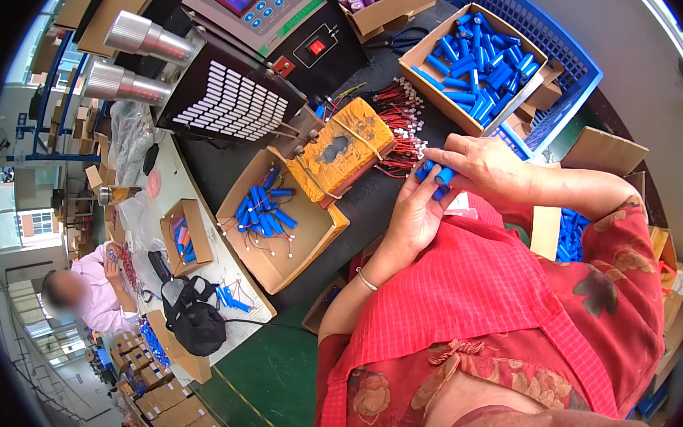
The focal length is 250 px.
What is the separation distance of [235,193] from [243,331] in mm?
324

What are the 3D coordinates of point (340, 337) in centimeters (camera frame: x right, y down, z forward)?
(-0.3, 18.2, 32.9)

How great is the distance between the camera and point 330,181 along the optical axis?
338 millimetres

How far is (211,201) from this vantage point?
552 millimetres

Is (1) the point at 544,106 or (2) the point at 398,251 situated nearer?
(2) the point at 398,251

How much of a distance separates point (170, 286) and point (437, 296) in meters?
0.69

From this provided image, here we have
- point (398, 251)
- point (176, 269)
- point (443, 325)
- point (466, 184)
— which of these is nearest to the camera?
point (443, 325)

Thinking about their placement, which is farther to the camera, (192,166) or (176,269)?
(192,166)

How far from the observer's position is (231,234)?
471 millimetres

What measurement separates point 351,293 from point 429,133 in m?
0.29

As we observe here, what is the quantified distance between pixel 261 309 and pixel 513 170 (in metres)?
0.51

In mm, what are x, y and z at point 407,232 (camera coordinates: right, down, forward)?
(82, 24, 297)

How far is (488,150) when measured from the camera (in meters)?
0.24

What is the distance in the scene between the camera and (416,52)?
326 mm

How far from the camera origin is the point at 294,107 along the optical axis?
8.53 inches

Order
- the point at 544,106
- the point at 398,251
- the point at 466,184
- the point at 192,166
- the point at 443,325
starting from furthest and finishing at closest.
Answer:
the point at 544,106 > the point at 192,166 > the point at 398,251 > the point at 466,184 > the point at 443,325

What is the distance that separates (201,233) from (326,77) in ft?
1.46

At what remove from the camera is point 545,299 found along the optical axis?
0.15 meters

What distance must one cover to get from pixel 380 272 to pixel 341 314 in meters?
0.09

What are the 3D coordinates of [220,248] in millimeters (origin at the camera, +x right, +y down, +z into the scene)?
(-280, 79, 510)

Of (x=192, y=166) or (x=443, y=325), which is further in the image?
(x=192, y=166)

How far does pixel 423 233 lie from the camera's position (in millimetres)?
306

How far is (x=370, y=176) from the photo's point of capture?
16.45 inches
